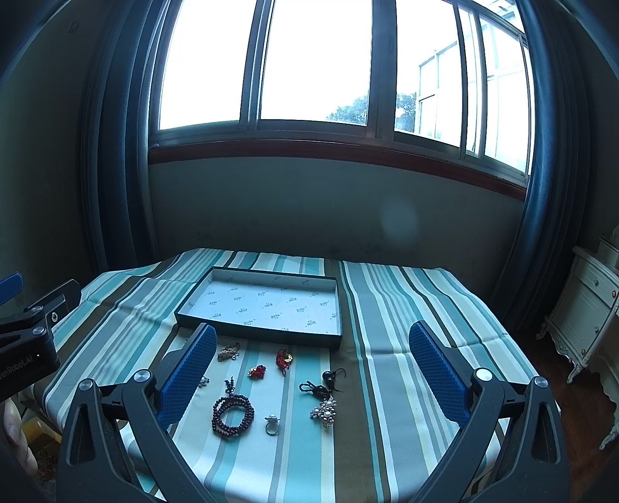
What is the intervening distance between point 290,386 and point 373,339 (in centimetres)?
19.5

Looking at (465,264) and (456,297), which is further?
(465,264)

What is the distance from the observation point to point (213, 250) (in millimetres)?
805

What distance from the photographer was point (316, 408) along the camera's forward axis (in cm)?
29.1

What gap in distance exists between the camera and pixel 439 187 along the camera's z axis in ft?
2.988

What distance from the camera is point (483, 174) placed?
34.07 inches

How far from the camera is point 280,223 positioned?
0.999 m

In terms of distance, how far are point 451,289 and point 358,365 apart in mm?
472

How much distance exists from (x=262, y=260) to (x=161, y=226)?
0.668 metres

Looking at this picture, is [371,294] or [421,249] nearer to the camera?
[371,294]

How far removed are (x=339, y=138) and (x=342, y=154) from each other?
11.1 cm

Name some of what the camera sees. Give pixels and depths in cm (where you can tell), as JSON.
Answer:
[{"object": "cord", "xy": [329, 375]}, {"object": "red tasselled ornament", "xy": [283, 358], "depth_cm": 37.8}, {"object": "pearl-studded cluster brooch", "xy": [324, 412], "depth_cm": 28.0}, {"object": "white carved cabinet", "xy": [587, 308]}]

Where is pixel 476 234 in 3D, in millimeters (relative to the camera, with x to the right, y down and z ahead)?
(842, -127, 998)

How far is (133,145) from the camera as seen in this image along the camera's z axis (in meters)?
0.717

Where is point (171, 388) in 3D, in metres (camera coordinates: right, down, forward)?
(-0.050, 0.046, 0.064)

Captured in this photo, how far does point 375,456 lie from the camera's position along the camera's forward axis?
0.223 metres

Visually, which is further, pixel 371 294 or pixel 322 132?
pixel 322 132

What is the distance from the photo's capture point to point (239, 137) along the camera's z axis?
0.895 m
